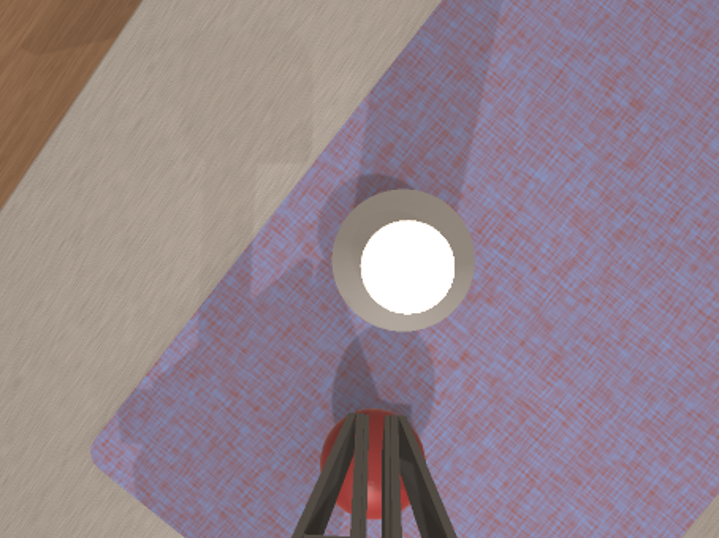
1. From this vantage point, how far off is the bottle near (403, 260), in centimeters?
19.8 cm
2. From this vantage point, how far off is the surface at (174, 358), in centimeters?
36.7 cm
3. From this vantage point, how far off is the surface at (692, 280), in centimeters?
35.2 cm
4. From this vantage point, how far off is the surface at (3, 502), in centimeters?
37.9 cm
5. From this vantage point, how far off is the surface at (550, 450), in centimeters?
36.1 cm
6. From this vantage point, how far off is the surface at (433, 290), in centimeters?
19.9 cm
